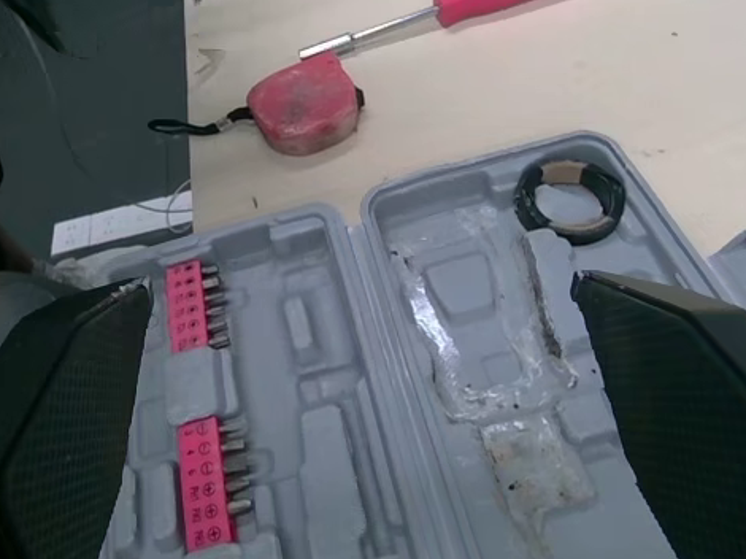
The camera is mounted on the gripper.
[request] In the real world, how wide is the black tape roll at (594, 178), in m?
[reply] 0.045 metres.
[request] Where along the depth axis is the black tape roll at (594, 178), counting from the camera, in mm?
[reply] 277 millimetres.
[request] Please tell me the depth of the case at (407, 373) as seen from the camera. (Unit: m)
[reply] 0.238 metres.
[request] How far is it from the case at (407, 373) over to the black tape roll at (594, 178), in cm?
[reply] 12.5 centimetres.
